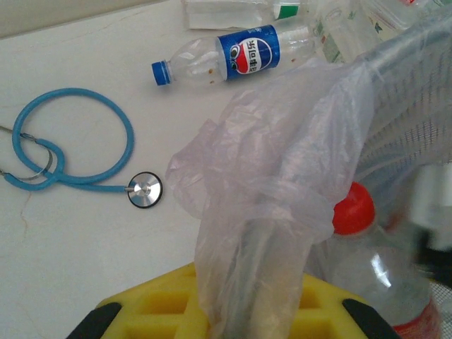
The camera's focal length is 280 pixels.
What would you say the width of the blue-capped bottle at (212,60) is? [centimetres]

Around 5.4 cm, I'd say.

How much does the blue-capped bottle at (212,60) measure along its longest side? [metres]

close to 0.228 m

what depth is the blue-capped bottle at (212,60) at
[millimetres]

Its depth is about 358 mm.

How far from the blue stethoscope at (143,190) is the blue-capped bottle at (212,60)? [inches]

Around 7.4 in, point to point.

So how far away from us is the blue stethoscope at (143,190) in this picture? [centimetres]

About 34.9 cm.

